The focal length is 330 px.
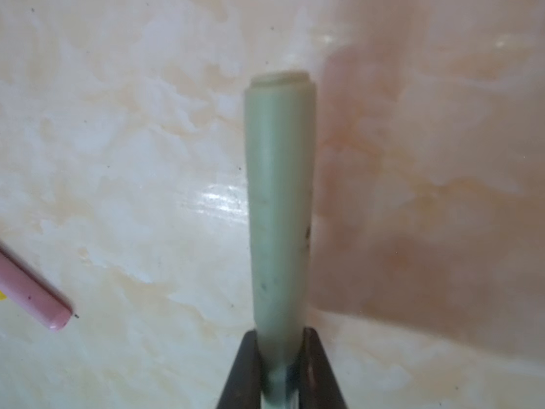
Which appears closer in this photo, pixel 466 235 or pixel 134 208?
pixel 466 235

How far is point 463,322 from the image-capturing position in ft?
0.307

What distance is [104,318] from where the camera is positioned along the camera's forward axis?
0.163 m

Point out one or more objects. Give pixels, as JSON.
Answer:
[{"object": "sage green pen", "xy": [279, 211]}]

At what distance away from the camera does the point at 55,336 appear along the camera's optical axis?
0.620 feet

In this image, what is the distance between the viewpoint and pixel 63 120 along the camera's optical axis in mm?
118

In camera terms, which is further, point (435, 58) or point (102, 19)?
point (102, 19)

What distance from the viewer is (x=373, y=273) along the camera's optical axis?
0.318 feet

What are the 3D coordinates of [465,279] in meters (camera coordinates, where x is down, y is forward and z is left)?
(0.018, 0.088, -0.051)

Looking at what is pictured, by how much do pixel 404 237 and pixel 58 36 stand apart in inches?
4.81

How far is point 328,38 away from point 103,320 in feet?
0.512

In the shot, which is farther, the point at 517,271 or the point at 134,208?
the point at 134,208

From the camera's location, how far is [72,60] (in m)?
0.105

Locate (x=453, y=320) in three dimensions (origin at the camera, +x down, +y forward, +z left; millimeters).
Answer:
(30, 95, -50)

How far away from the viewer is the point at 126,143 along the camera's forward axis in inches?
4.39

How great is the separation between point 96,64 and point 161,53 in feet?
0.087

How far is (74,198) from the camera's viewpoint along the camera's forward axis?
0.135 meters

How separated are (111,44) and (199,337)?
0.354ft
